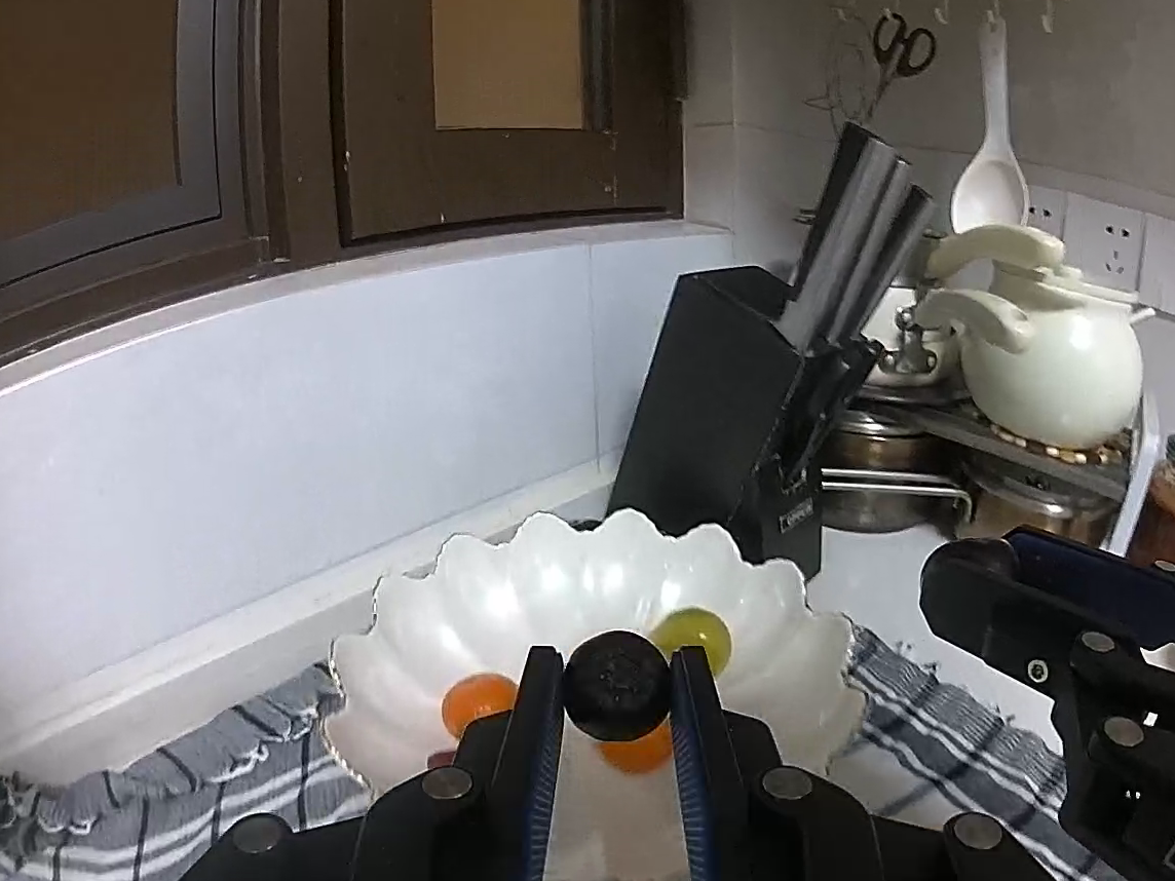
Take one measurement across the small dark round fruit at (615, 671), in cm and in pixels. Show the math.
Real span ≈ 2.2 cm
Edge pixels: (615, 631), (615, 741)
Apparent span = 741 - 631 = 110 px
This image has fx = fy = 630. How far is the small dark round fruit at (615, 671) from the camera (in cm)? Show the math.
Distance = focal length × real span / apparent span = 630 × 2.2 / 110 = 12.6 cm
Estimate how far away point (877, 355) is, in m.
0.369
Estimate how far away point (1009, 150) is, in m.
0.393
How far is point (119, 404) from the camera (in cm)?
26.9
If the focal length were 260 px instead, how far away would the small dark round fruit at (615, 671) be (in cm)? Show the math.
Distance = focal length × real span / apparent span = 260 × 2.2 / 110 = 5.2 cm
